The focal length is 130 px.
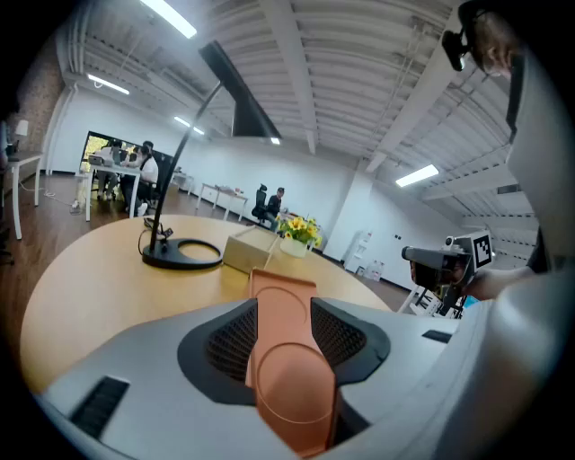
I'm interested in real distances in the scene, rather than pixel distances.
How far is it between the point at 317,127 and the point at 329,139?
1.696 ft

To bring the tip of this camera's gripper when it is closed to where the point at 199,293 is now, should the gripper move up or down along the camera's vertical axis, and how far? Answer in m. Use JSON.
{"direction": "down", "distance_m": 0.073}

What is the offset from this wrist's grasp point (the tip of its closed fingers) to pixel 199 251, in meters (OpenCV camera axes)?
(-0.264, 0.010, 0.240)

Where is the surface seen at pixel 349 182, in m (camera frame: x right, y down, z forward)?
(1.721, -1.299, 3.497)

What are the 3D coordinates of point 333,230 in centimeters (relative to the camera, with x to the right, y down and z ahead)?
(125.5, 3.6, 356.7)

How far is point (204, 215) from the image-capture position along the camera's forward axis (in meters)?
3.174

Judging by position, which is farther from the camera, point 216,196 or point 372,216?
point 216,196

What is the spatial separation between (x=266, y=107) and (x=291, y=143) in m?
1.433

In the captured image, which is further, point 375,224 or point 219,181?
point 219,181

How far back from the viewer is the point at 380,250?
3.403 meters

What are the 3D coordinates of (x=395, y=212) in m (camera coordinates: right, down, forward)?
(3.076, -0.474, 3.246)

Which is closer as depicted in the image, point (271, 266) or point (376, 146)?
point (271, 266)

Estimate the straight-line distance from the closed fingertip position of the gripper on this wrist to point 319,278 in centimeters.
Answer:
43.4

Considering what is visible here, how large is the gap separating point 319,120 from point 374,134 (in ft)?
3.979

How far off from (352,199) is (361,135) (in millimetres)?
1625

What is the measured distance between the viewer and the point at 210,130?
13.589 ft

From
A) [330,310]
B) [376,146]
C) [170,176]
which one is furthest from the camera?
[376,146]

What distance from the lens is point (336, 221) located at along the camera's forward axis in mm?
3640

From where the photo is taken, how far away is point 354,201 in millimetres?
3396

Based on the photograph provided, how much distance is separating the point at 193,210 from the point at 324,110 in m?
3.871

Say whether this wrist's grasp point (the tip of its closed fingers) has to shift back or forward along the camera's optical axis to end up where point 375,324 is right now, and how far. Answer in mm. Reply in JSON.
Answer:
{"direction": "back", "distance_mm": 55}

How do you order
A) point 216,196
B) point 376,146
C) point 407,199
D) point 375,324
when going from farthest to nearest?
point 216,196 → point 407,199 → point 376,146 → point 375,324

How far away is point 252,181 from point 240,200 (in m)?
0.728

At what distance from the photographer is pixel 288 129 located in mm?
3219

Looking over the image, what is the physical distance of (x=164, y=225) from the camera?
390 mm

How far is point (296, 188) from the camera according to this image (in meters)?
3.810

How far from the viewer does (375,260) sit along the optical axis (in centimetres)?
344.1
